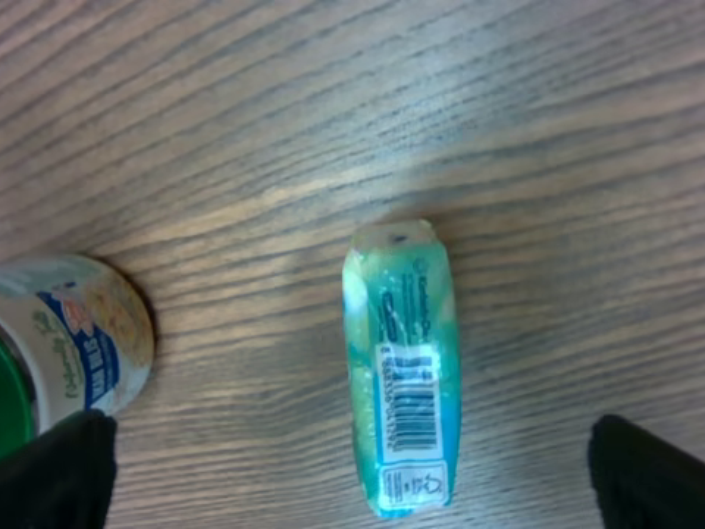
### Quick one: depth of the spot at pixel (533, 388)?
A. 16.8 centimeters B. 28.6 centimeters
A

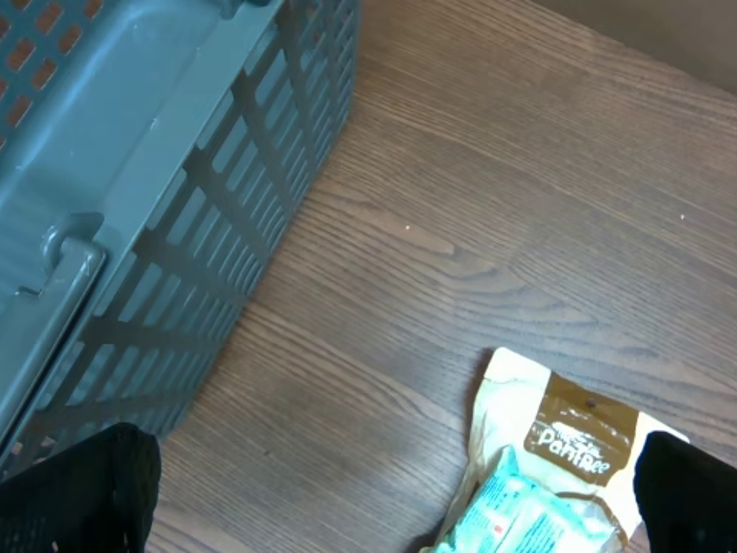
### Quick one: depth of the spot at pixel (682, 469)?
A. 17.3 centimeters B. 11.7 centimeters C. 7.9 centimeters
C

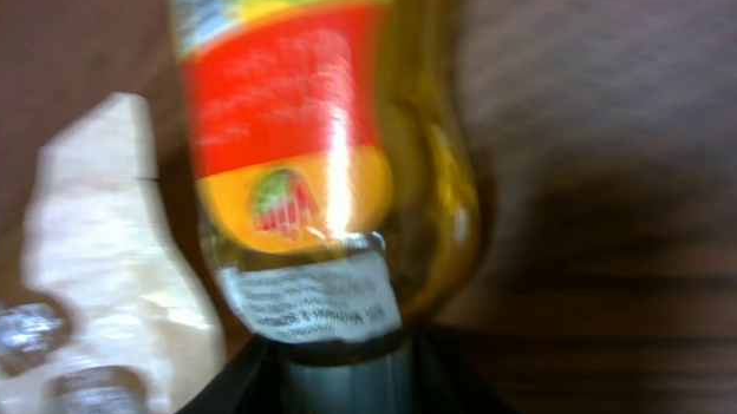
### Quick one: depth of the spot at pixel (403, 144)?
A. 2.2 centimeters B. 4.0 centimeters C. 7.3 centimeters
C

